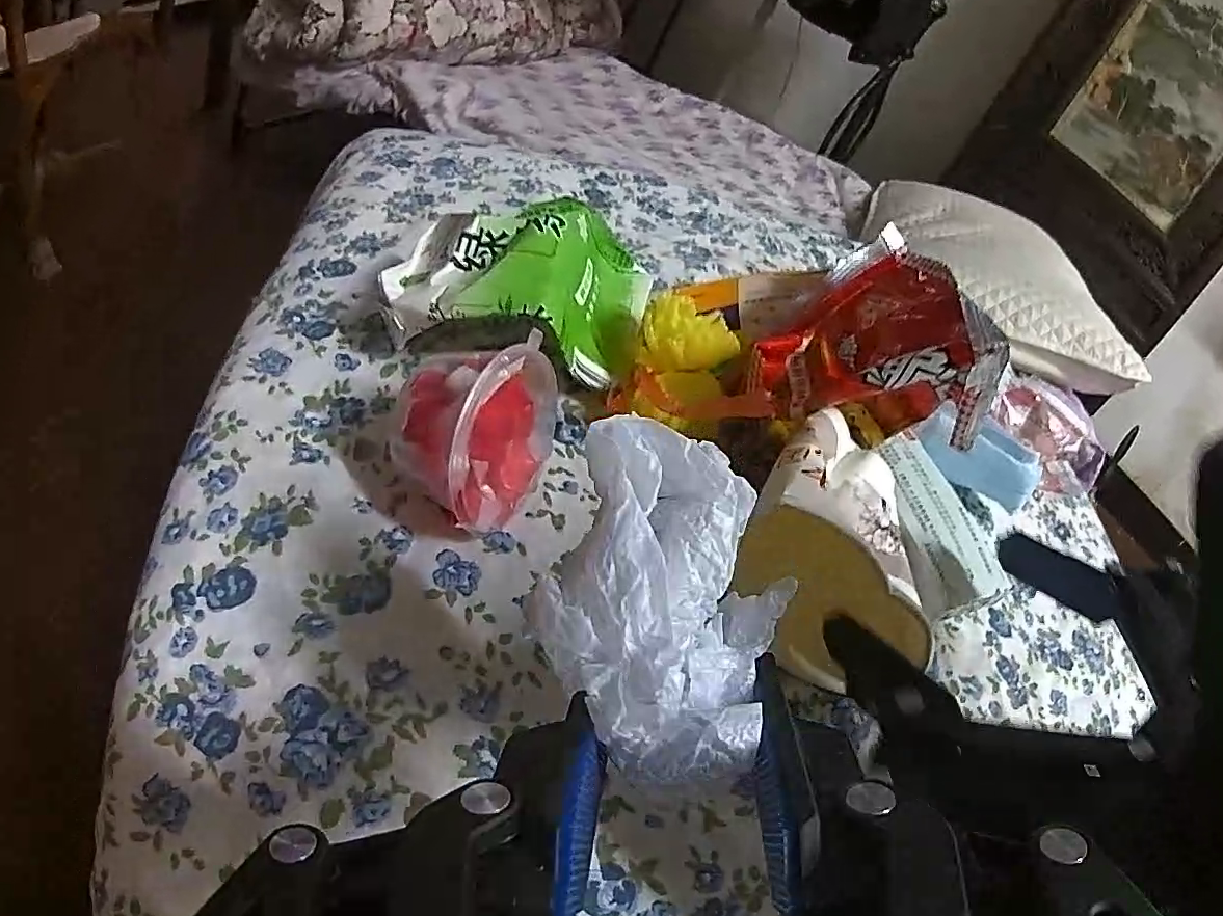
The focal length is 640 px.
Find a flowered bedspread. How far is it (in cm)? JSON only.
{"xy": [284, 663], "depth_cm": 14.3}
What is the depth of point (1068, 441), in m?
0.336
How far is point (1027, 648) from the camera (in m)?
0.259
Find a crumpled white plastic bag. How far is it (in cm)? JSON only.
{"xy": [659, 578], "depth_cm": 11.6}
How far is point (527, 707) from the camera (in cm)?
16.6
